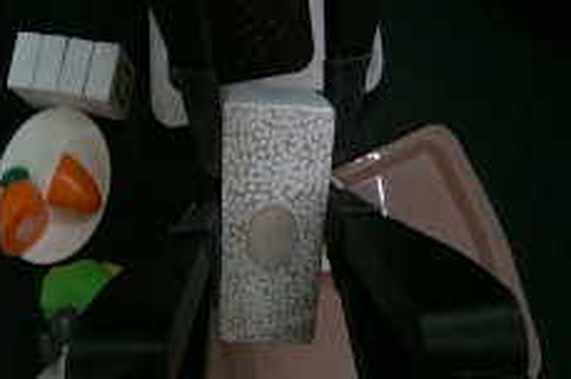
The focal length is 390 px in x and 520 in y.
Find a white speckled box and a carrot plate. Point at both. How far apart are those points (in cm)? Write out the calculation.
White speckled box: at (275, 213), depth ≈ 12.7 cm
Carrot plate: at (53, 178), depth ≈ 32.6 cm
Gap in the image plane ≈ 17.5 cm
Depth gap = 32.6 − 12.7 = 19.9 cm
Straight-line distance = √(gap in the image plane² + depth gap²) = √(17.5² + 19.9²) = 26.5 cm
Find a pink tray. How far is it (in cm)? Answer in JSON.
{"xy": [445, 213], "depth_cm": 32.0}
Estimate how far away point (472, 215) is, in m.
0.311
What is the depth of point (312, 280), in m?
0.132
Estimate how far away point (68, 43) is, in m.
0.346
